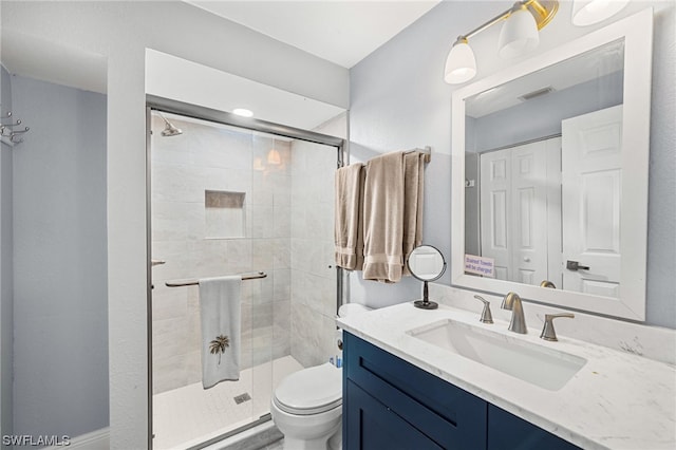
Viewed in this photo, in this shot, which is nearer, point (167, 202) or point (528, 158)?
point (528, 158)

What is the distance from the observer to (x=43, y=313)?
1.51 meters

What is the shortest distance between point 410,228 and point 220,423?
160cm

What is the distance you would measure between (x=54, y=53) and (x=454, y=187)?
75.7 inches

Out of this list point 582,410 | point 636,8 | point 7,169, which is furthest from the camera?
point 7,169

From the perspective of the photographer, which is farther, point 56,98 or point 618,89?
point 56,98

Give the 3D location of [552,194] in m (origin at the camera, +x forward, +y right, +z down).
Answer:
(1.03, 0.79, -0.11)

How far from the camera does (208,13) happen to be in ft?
4.98

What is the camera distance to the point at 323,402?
1.38 m

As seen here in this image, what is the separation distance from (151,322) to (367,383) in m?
1.11

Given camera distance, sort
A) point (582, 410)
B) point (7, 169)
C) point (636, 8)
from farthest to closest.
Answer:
point (7, 169) → point (636, 8) → point (582, 410)

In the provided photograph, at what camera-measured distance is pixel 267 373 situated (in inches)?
74.7

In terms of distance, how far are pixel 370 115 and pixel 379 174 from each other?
536 mm

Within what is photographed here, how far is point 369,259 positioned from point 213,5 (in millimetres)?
1587

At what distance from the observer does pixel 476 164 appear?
4.19 ft

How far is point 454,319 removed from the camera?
1169 millimetres

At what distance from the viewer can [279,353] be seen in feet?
6.47

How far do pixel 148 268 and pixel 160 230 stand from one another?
26cm

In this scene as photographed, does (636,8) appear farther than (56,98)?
No

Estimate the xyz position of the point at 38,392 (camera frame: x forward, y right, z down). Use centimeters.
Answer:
(150, -160, 89)

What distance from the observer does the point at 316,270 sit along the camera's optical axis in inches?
82.1

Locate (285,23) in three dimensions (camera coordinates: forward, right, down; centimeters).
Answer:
(159, -30, -114)

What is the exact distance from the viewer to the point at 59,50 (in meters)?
1.23
